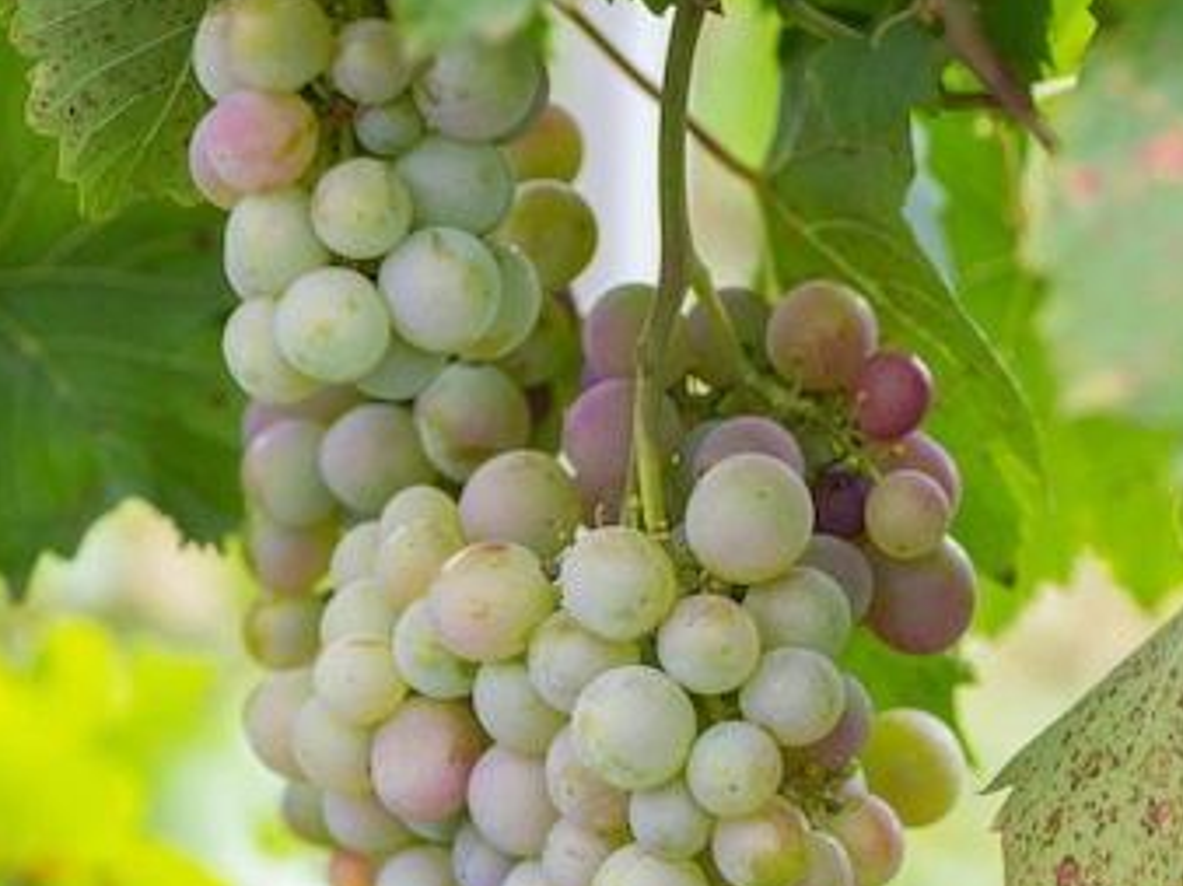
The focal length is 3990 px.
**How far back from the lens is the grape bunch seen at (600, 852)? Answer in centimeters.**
51.8 cm.

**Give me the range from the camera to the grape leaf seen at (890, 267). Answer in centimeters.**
58.4 cm.

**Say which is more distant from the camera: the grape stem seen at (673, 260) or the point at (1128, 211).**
The grape stem seen at (673, 260).

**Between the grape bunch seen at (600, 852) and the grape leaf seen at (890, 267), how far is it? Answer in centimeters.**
11.6 cm.

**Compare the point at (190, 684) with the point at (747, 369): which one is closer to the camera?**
The point at (747, 369).

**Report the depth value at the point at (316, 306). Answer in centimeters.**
52.2 cm.

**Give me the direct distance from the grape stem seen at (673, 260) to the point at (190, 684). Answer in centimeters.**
47.4 cm.

